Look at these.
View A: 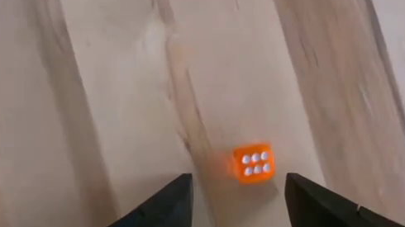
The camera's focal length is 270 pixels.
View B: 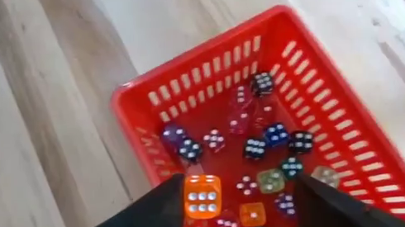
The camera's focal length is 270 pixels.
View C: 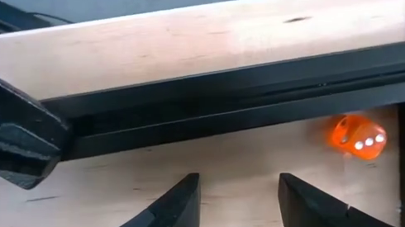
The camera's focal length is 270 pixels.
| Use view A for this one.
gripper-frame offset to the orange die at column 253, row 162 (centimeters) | 0.4 right, 0.7 up, 0.3 forward |
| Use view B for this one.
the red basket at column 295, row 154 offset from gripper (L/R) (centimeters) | 4.2 right |
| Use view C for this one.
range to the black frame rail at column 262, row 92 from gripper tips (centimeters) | 3.8 |
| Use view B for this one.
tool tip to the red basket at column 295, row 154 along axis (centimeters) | 7.2 |
